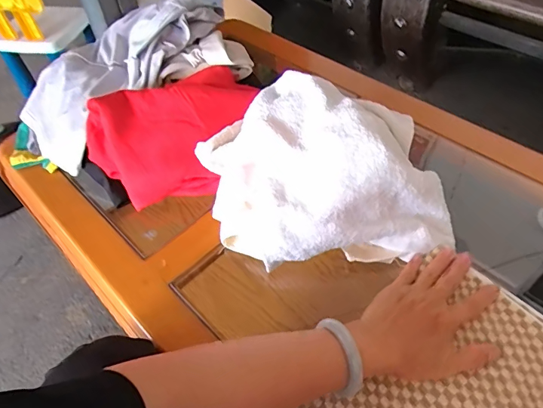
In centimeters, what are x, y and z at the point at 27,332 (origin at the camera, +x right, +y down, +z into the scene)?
(-51.5, 27.1, 89.0)

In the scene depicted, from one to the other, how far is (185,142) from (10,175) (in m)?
0.367

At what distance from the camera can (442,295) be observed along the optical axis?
0.470 metres

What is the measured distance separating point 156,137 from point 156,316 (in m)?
0.240

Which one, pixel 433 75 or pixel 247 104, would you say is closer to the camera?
pixel 247 104

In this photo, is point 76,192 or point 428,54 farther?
point 428,54

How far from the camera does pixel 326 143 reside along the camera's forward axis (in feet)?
1.703

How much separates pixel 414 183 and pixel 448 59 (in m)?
0.968

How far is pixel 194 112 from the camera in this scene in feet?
1.918

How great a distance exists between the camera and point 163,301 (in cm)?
52.9

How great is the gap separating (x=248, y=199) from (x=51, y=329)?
63.0 cm

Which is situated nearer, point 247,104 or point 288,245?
point 288,245

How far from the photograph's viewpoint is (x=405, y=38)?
3.997 feet

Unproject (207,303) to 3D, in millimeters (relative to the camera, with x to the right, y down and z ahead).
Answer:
(-145, 222, 957)

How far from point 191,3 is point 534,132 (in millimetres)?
1047

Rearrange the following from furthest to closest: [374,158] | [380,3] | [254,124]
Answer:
[380,3] → [254,124] → [374,158]

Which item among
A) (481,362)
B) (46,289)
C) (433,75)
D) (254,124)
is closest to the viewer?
(481,362)

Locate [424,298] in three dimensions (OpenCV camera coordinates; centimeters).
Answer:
(16.2, 10.0, 46.0)

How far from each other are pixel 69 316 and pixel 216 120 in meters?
0.593

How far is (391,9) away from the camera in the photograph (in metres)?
1.204

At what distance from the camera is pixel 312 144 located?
0.527 meters

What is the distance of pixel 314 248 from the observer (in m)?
0.504

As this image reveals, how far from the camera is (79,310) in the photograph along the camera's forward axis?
0.910m
